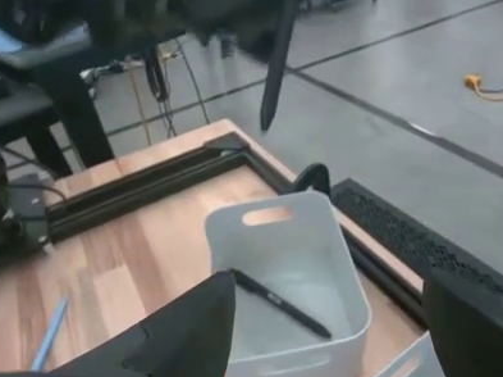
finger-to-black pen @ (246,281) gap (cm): 35.9
